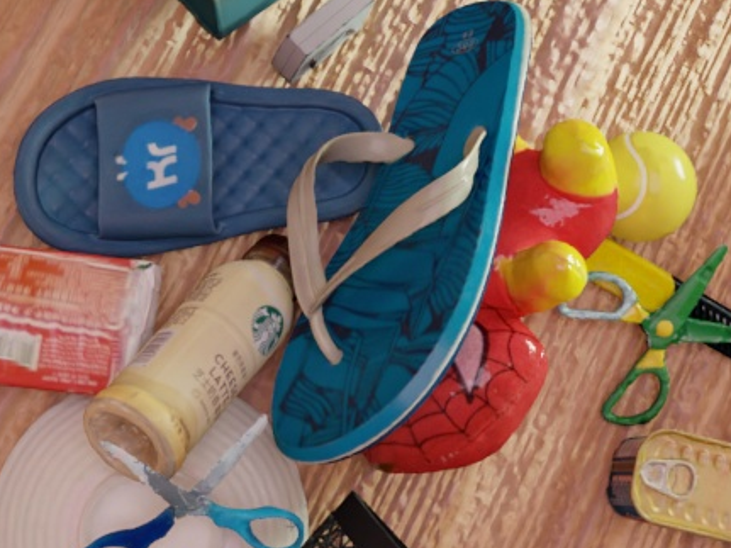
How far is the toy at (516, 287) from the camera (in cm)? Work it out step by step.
Edges: (594, 125), (423, 472)
Real size across the line of sight ≈ 21.5 cm
Size in pixels = √((594 - 423)² + (472 - 125)²) = 387 px
Focal length ≈ 1560 px
Distance from the camera = focal length × real size / size in pixels = 1560 × 21.5 / 387 = 86.7 cm
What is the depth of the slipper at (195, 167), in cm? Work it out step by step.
Edges: (13, 167), (374, 169)
Real size across the line of sight ≈ 20.4 cm
Size in pixels = √((374 - 13)² + (169 - 167)²) = 361 px
Distance from the camera = focal length × real size / size in pixels = 1560 × 20.4 / 361 = 88.2 cm
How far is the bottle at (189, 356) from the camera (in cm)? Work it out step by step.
Edges: (284, 238), (90, 447)
Real size across the line of sight ≈ 15.3 cm
Size in pixels = √((284 - 90)² + (447 - 238)²) = 285 px
Distance from the camera = focal length × real size / size in pixels = 1560 × 15.3 / 285 = 83.7 cm
